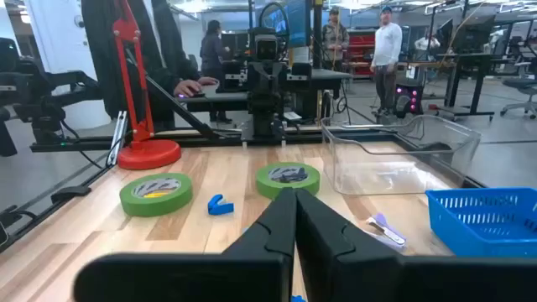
**Question:** Would you say the end effector should go up or down, in its camera view, to point directly at the blue basket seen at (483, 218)?
**Answer:** Down

**Question:** How much do the fingers need to go left or right to get in line with the blue basket? A rough figure will do.
**Answer:** Right by 30 cm

**Question:** Give the distance from the end effector fingertips to the green tape roll seen at (157, 193). A rough figure will do.
**Answer:** 42 cm

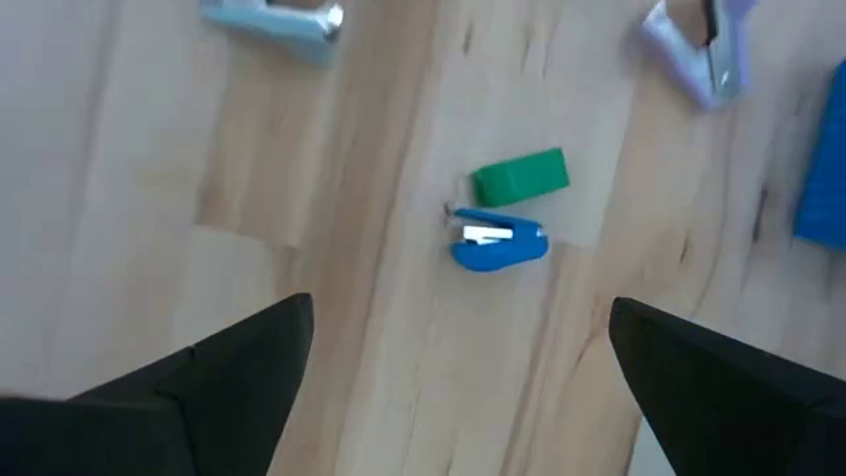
**Question:** Would you say the end effector should go up or down, in its camera view, to point directly at the light blue stapler remover seen at (304, 27)?
**Answer:** Up

**Question:** How much do the fingers need to go left or right to get in line with the light blue stapler remover seen at (304, 27)? A rough figure will do.
**Answer:** Left by 5 cm

**Question:** Give the distance from the end effector fingertips to the green block. A rough figure will do.
**Answer:** 8 cm

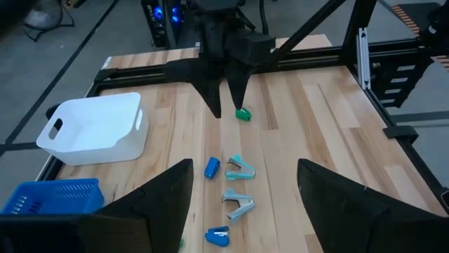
**Question:** Would you say the end effector should go up or down, in its camera view, to point directly at the blue claw-shaped stapler remover seen at (217, 237)?
**Answer:** Down

